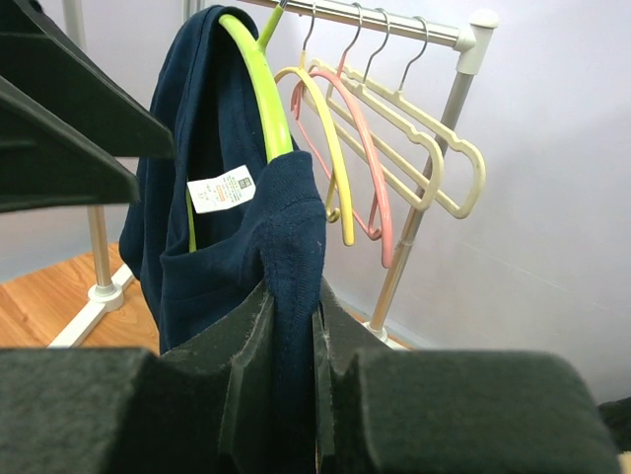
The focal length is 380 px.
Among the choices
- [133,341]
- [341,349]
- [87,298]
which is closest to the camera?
[341,349]

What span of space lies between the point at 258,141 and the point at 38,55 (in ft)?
0.334

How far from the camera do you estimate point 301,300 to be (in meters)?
0.110

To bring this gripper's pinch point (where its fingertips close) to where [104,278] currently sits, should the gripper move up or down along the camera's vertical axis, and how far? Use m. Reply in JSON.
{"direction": "down", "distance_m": 0.059}

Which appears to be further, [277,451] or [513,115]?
[513,115]

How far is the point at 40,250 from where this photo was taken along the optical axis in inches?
30.77

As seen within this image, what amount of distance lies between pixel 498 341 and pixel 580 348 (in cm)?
12.5

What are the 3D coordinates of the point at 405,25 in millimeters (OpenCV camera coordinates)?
(103, -231, 420)

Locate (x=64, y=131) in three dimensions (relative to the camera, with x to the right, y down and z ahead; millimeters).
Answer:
(-87, -36, 133)

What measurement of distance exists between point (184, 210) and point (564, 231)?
588mm

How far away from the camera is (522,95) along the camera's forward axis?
1.842 ft

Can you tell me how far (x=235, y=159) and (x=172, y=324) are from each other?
9.4 centimetres

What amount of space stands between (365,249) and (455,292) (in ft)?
0.643

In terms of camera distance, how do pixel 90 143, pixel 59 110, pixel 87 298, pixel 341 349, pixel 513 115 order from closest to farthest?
pixel 341 349 → pixel 90 143 → pixel 59 110 → pixel 513 115 → pixel 87 298

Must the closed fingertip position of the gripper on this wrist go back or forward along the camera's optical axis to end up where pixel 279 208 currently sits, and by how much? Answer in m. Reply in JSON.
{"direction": "back", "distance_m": 0.025}

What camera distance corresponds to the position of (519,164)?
1.941ft

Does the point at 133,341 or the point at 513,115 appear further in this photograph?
the point at 133,341

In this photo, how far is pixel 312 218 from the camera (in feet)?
0.396

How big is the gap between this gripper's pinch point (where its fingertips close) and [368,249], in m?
0.658

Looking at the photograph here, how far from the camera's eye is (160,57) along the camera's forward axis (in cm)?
82.1

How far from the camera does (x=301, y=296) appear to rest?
110mm

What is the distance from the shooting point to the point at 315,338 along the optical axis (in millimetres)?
86

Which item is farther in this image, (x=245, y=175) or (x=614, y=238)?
(x=614, y=238)

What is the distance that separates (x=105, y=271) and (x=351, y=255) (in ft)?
1.551

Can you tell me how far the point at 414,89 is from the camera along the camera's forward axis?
64.4cm

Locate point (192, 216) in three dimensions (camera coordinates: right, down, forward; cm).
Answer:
(-6.9, -1.0, 22.0)

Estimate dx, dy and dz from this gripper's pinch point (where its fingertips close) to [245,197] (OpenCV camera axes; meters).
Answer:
(-0.028, -0.039, 0.050)
